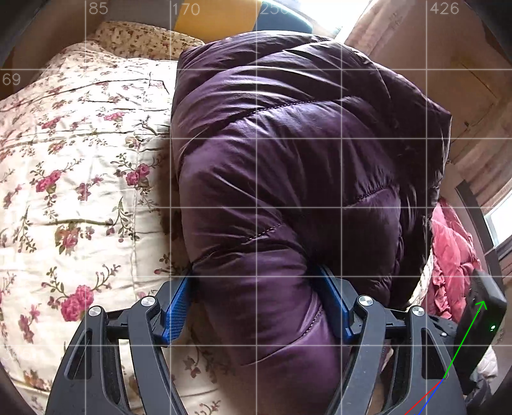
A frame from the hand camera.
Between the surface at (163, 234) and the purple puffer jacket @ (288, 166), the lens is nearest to the purple puffer jacket @ (288, 166).
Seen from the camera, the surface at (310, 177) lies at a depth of 3.7 inches.
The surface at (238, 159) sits 3.5 inches from the camera.
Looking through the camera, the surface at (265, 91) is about 3.8 inches away.
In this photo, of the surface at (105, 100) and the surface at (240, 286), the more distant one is the surface at (105, 100).
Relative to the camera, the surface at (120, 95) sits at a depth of 7.5 inches.
